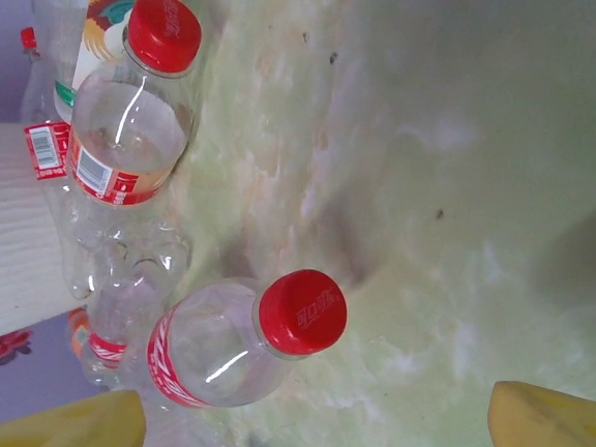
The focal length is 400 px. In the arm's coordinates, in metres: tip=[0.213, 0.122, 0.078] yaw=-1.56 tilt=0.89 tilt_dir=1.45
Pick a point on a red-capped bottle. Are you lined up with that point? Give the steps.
Red-capped bottle: pixel (222, 357)
Going straight down, the gripper lands at: (470, 313)
Offset right in the image ≈ -0.084 m
Offset up in the image ≈ -0.038 m
Image right, in the arm's axes = (cos(yaw), sin(yaw)) = (cos(-1.56), sin(-1.56)) = (0.011, -1.000)
Image up, in the arm's axes = (-sin(yaw), cos(yaw)) = (1.000, 0.011)
Move = offset right × image right + offset up × image up = -0.084 × (0.011, -1.000) + (-0.038) × (1.000, 0.011) = (-0.039, 0.084) m
New position = tip + move = (0.213, 0.122) + (-0.039, 0.084) = (0.174, 0.206) m
Distance to move = √((-0.039)² + 0.084²) = 0.093 m
Lined up (within 0.02 m)? 0.093 ≥ 0.02, so no
